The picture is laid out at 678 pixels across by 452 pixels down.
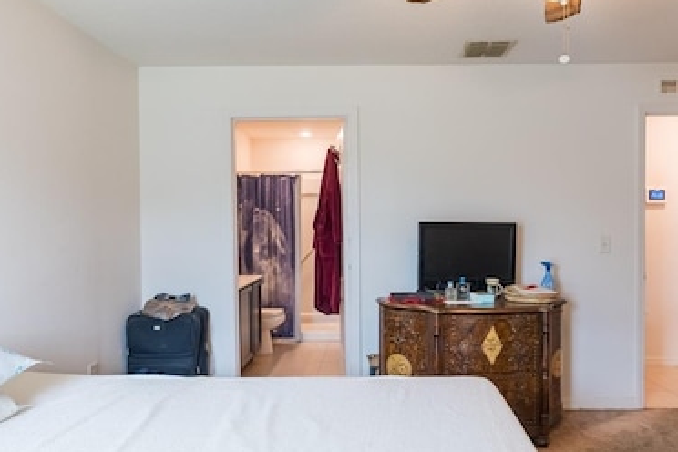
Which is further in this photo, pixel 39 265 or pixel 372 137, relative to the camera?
pixel 372 137

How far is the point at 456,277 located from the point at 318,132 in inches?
105

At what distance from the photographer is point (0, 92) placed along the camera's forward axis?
2.16 m

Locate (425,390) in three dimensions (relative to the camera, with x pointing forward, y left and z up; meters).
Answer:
(1.69, -0.32, -0.61)

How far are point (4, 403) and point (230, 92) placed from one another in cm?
233

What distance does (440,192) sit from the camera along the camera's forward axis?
10.5ft

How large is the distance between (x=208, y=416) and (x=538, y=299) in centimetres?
203

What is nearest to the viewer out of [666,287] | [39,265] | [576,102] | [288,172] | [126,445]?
[126,445]

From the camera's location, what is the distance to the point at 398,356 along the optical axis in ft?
9.21

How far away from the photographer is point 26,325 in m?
2.29

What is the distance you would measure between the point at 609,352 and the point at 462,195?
1485 mm

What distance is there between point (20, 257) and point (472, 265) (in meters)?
2.45

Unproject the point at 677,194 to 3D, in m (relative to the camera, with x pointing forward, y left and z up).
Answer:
(3.93, -2.99, 0.28)

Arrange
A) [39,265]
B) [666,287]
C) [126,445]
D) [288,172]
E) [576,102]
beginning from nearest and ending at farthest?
[126,445], [39,265], [576,102], [666,287], [288,172]

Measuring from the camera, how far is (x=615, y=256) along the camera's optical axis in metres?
3.09

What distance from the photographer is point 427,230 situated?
121 inches

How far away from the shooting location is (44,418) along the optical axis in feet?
4.99

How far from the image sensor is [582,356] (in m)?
3.11

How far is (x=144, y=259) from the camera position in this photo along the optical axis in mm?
3385

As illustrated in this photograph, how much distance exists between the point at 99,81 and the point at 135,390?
6.44 ft

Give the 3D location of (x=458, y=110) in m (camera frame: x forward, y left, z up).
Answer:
(3.19, -0.83, 0.79)

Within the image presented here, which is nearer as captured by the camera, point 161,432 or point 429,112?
point 161,432

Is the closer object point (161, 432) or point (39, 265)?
point (161, 432)
